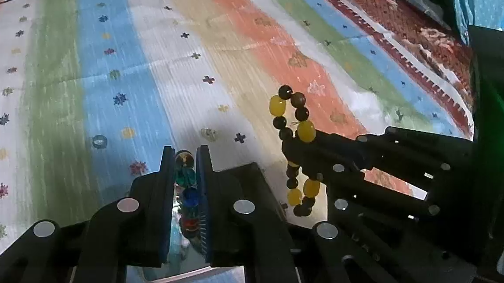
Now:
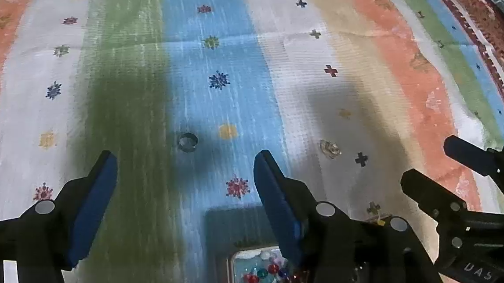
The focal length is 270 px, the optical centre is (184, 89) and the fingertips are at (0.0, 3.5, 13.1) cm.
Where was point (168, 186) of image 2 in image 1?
[88, 173]
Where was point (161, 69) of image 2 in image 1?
[79, 97]
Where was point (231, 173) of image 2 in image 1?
[133, 159]
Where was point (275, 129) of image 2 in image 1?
[164, 126]
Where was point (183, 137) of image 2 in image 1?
[97, 139]
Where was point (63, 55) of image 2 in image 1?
[8, 94]
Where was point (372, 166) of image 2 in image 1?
[250, 142]
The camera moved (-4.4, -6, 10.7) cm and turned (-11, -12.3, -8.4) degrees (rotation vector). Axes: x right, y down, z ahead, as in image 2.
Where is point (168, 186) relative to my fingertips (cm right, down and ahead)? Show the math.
Match in image 1: (88, 173)
Lens distortion: significant, but it mostly cancels in the depth
Without the rotation = (88, 173) rotated by (11, 12.3, 8.4) degrees = (145, 106)
Parallax in y = 106 - 186 = -80 px
Pixels from centre = 106 - 89 = 17 px
Depth = (focal length × move down - pixels from centre × move ahead) / parallax = (270 × (-6) - 17 × 10.7) / (-80) = (-1620 - 181.9) / (-80) = -1801.9 / (-80) = 22.5 cm
Right of the camera ≈ -1.4 cm
Down from the camera ≈ 8.5 cm
Offset = (right, down, depth) - fingertips = (-1.4, 8.5, 22.5) - (0.0, 3.5, 13.1) = (-1.4, 5.0, 9.4) cm
If I closed now, would that point be between the fingertips? no
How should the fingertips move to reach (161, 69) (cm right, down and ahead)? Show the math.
Match in image 1: (79, 97)
Lens distortion: small
Without the rotation = (79, 97) rotated by (11, 12.3, 8.4) degrees = (144, 35)
Parallax in y = 35 - 69 = -34 px
Pixels from centre = 35 - 89 = -54 px
Depth = (focal length × move down - pixels from centre × move ahead) / parallax = (270 × (-6) - (-54) × 10.7) / (-34) = (-1620 - (-577.8)) / (-34) = -1042.2 / (-34) = 30.7 cm
Right of the camera = (x - centre x) × depth / focal length = (161 - 184) × 30.7 / 270 = -2.6 cm
Down from the camera = (y - centre y) × depth / focal length = (69 - 89) × 30.7 / 270 = -2.3 cm
Offset = (right, down, depth) - fingertips = (-2.6, -2.3, 30.7) - (0.0, 3.5, 13.1) = (-2.6, -5.8, 17.6) cm
If I closed now, would that point be between the fingertips? no
